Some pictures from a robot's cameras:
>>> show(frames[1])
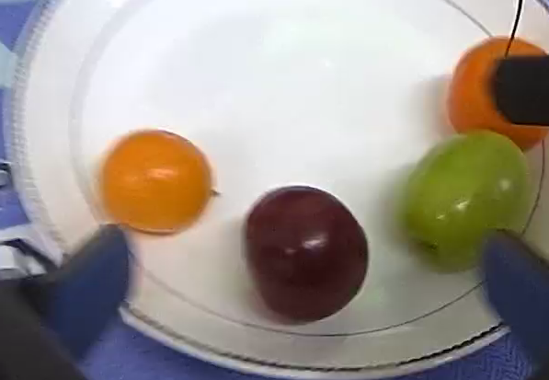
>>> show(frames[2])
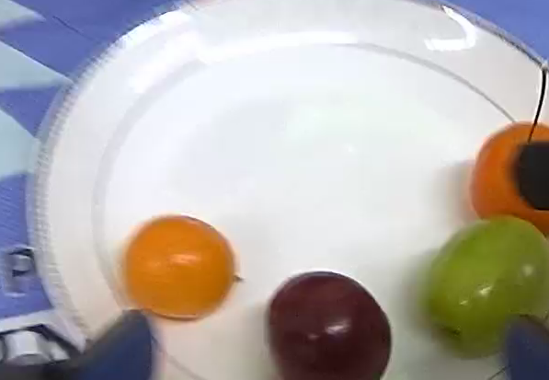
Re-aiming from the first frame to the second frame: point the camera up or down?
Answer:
Up
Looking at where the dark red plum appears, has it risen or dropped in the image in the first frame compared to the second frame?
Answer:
Risen
